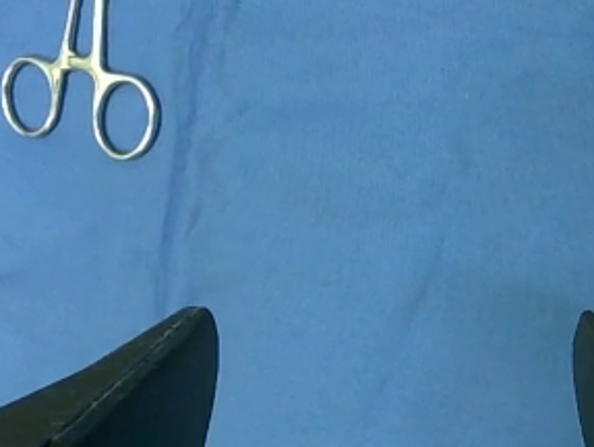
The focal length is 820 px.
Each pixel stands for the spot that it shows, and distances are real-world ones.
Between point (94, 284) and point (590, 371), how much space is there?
0.232 m

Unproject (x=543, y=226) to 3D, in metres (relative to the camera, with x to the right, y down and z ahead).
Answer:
(0.076, 0.001, 0.244)

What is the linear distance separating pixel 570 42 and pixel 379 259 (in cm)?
9.2

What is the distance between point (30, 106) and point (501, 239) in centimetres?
19.0

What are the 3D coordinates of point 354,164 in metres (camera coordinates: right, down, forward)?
(0.020, -0.019, 0.269)

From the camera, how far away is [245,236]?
0.292 meters

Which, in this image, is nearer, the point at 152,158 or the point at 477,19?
the point at 477,19

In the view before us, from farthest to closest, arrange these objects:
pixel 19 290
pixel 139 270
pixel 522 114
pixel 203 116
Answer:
pixel 19 290, pixel 139 270, pixel 203 116, pixel 522 114

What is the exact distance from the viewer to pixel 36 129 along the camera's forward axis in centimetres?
32.6

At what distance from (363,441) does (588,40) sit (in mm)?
153

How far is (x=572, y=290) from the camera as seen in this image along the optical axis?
24.3 cm

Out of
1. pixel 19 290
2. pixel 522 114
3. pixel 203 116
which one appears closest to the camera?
pixel 522 114

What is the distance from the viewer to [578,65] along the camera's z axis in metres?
0.233

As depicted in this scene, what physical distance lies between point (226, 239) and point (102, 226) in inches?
2.13

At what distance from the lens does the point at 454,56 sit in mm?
249

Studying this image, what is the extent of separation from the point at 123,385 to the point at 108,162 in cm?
21.7

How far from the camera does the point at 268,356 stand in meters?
0.295

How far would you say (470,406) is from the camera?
0.263 metres

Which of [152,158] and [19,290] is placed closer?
[152,158]

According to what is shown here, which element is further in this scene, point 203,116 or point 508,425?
point 203,116

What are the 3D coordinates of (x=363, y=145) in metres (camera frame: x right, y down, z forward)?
(0.022, -0.025, 0.267)

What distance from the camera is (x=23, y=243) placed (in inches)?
13.30

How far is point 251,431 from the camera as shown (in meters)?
0.302
